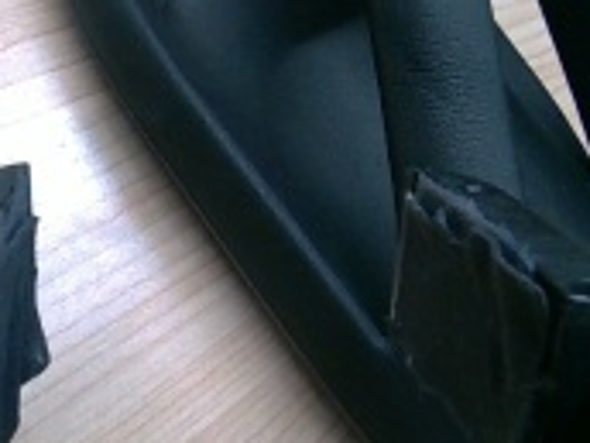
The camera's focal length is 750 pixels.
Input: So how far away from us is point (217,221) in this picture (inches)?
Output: Roughly 6.7 in
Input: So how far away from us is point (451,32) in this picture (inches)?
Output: Roughly 6.3 in
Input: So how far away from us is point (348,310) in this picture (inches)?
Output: Roughly 6.3 in
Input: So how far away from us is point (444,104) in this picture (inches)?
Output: Roughly 5.9 in
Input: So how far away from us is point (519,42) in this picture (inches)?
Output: Roughly 10.6 in
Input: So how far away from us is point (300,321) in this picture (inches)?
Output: Roughly 6.5 in
